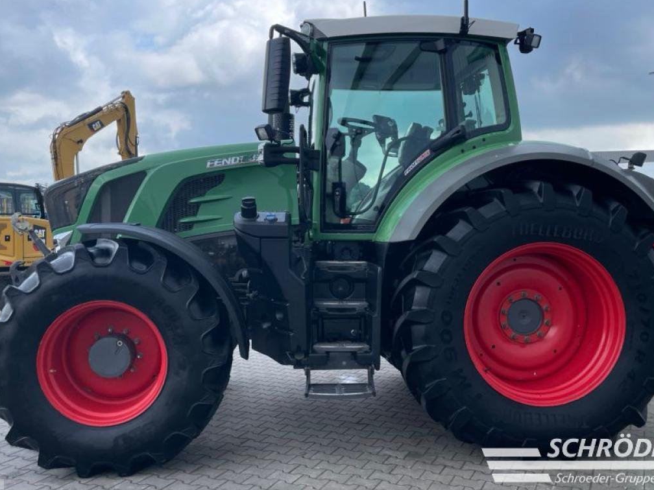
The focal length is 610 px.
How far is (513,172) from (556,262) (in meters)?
0.62

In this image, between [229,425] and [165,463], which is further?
[229,425]

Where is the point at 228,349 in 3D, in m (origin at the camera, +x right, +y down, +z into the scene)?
(-0.57, 0.60, 3.61)

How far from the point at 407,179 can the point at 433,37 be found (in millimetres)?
916

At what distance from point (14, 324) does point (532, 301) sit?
3019 mm

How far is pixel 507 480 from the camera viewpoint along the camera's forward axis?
3.35m

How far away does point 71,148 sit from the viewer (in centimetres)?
1031

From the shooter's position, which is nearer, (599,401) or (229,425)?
(599,401)

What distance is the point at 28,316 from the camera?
3466 mm

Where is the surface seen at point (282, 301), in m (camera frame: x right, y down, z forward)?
(-0.27, 0.34, 3.75)

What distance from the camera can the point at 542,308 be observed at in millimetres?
3781

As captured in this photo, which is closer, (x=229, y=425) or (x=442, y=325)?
(x=442, y=325)

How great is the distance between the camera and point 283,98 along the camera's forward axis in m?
3.41

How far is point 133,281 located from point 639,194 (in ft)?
9.86

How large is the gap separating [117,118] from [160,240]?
7.60m

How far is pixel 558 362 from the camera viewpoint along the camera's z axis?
3.83 m

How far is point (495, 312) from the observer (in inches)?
148

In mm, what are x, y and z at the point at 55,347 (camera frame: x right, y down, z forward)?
(-1579, 596, 3605)

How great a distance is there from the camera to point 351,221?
3.98 meters

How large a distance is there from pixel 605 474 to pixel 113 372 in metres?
2.84

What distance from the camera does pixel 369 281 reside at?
382cm
